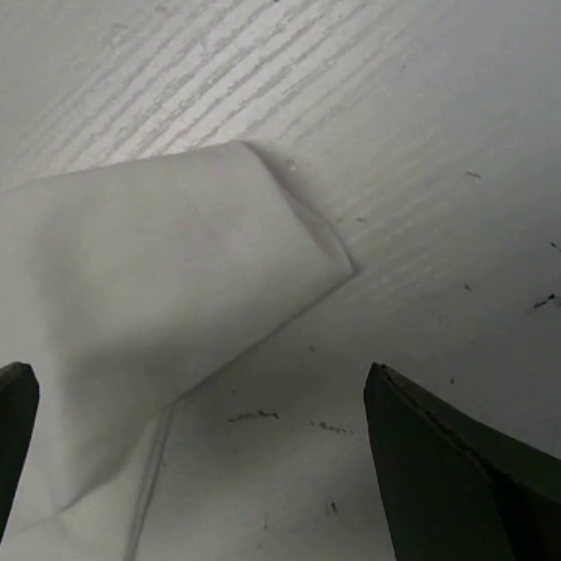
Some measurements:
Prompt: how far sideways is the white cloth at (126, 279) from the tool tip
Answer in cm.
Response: 2.3 cm to the left

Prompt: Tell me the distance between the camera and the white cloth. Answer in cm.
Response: 17.9 cm

